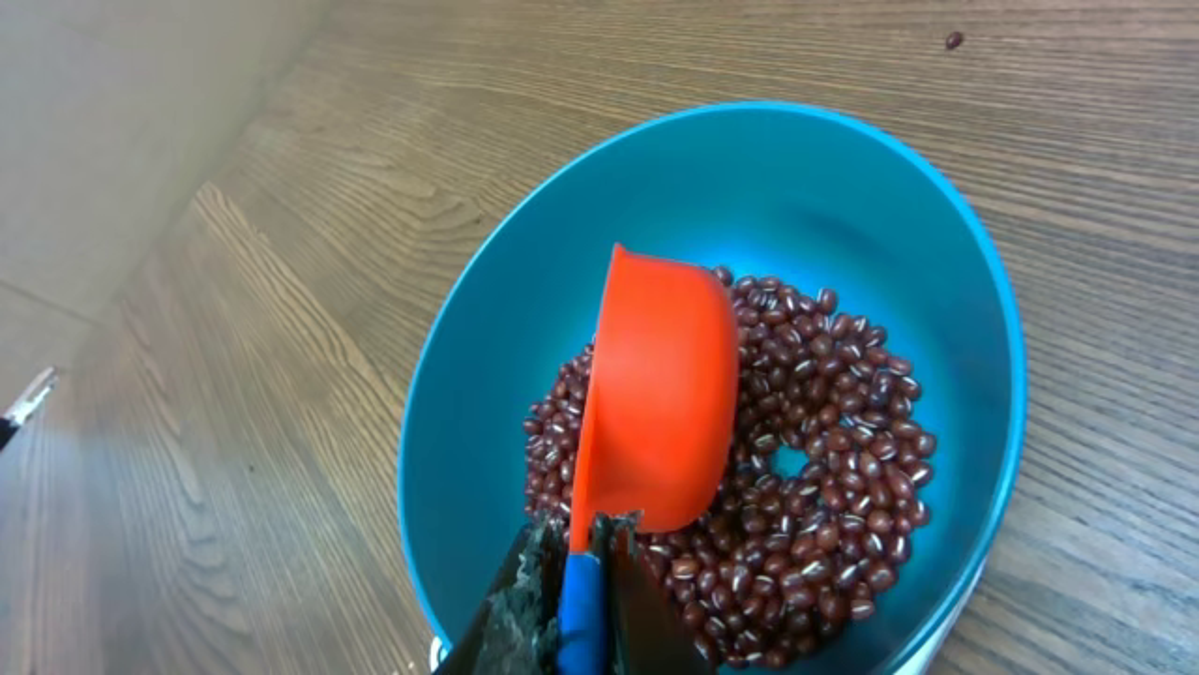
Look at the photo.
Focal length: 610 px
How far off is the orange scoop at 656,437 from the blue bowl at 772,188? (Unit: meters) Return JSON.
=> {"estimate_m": 0.109}
